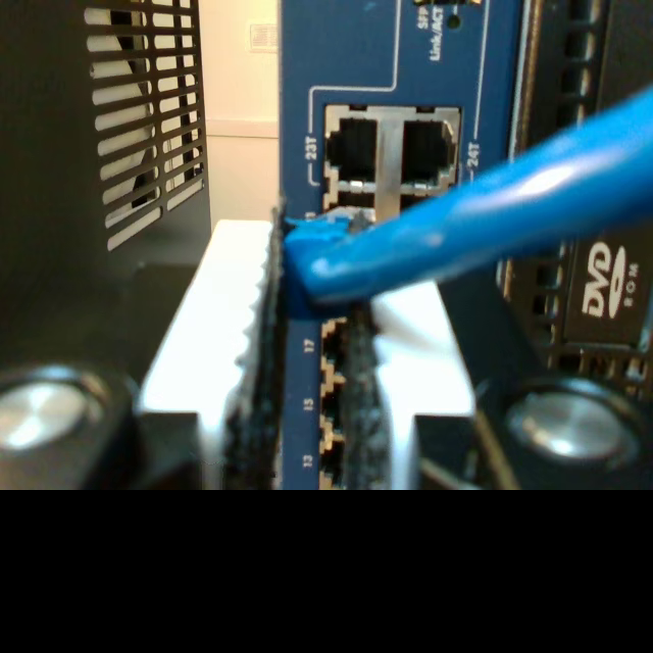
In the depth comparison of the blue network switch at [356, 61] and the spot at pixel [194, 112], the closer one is the blue network switch at [356, 61].
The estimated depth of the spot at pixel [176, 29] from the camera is 52 cm.
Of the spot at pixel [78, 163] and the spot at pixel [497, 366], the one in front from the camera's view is the spot at pixel [497, 366].
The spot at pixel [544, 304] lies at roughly 13 cm from the camera.
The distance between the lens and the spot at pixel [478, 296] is 9 cm.
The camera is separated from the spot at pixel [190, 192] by 56 cm.
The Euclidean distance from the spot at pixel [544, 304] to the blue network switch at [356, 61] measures 6 cm.
